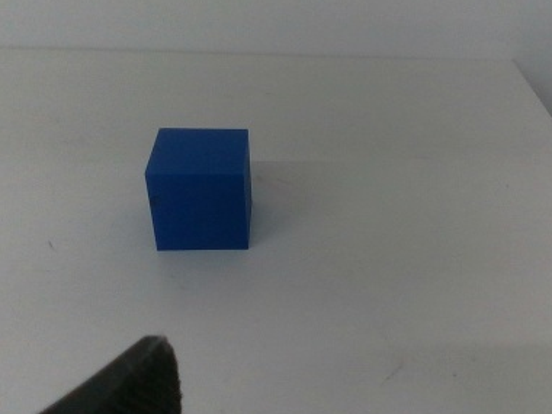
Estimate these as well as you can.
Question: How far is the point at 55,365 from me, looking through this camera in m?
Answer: 0.318 metres

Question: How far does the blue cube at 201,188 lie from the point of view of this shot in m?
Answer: 0.363 metres

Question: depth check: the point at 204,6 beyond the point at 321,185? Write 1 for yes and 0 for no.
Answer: 1

